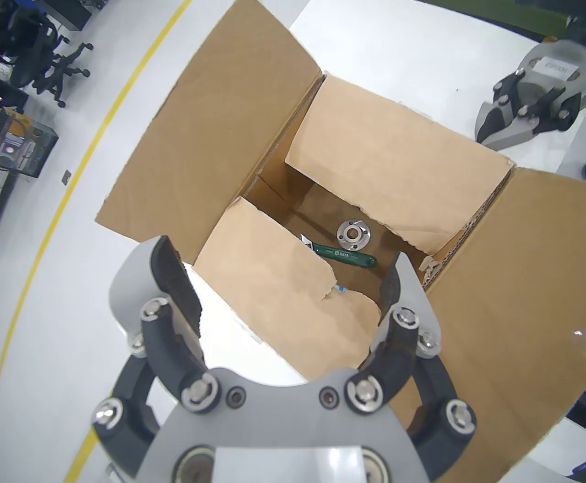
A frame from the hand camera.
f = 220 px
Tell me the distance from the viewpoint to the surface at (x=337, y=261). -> 38.8 centimeters
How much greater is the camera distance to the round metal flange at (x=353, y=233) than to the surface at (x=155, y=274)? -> 30.2 centimeters
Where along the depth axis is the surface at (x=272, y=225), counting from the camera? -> 26.0 centimeters
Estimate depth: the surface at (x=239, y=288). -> 26.6 centimeters
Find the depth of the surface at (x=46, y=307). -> 162.1 centimeters
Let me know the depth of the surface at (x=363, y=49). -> 42.2 centimeters
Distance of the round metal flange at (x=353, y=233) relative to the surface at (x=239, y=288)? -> 22.4 centimeters
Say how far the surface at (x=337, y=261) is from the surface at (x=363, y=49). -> 43.4 centimeters
